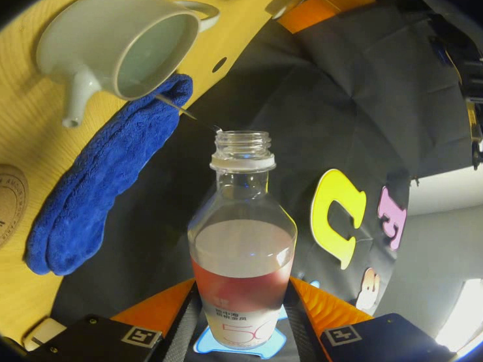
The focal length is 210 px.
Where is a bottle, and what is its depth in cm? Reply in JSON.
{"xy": [241, 228], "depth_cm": 8.8}
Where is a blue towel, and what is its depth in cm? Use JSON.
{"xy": [66, 230], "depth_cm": 17.5}
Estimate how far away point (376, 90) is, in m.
0.67
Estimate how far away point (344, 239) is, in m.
0.67
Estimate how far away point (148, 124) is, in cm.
25.3
